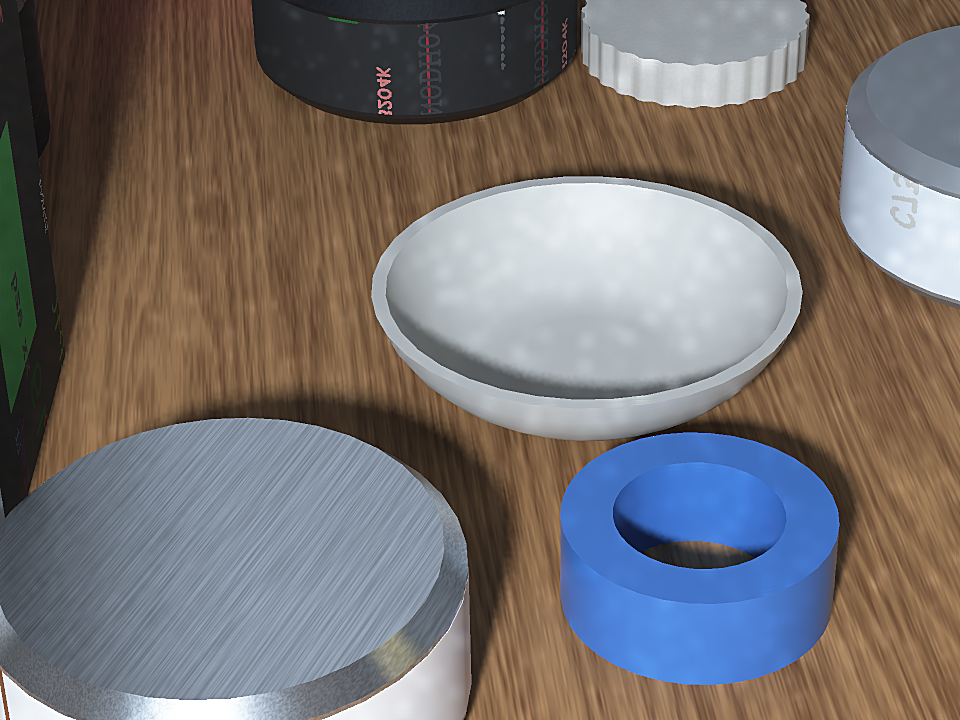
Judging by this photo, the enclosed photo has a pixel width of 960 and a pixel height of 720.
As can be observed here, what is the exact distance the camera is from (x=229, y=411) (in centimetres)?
51.2

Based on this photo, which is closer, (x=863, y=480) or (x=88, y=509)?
(x=88, y=509)

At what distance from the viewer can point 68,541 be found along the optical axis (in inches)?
16.54

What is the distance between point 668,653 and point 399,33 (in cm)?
21.4

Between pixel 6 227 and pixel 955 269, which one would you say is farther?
pixel 955 269

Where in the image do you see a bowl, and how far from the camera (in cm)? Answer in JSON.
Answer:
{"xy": [586, 304], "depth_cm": 53.6}

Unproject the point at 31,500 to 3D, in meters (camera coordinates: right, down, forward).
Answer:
(-0.079, 0.025, 0.430)

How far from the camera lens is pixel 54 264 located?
0.561 metres

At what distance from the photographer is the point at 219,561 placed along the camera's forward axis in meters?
0.415

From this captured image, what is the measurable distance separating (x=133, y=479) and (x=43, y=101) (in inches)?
7.70

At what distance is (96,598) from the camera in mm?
407

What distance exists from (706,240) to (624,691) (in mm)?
130

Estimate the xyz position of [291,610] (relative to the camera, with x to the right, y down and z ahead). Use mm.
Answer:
(-31, 42, 404)

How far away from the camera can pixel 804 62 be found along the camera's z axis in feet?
2.079

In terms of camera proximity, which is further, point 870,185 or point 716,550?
point 870,185

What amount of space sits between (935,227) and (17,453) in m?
0.202

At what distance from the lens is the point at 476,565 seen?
0.468 metres

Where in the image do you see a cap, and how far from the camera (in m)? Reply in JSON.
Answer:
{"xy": [695, 48], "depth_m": 0.619}

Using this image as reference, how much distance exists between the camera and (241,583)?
410 mm
